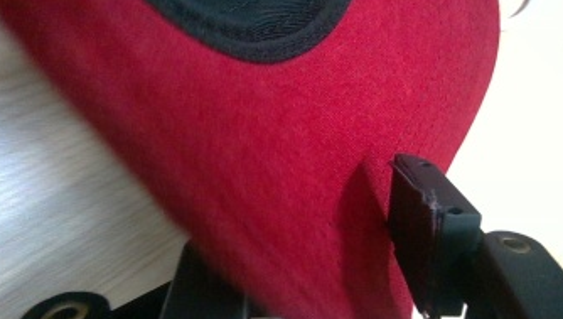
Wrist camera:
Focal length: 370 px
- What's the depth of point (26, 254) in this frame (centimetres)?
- roughly 9.3 centimeters
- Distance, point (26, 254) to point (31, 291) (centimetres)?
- roughly 0.9 centimeters
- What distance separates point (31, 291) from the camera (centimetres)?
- roughly 9.1 centimeters
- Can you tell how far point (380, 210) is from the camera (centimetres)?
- roughly 11.5 centimeters
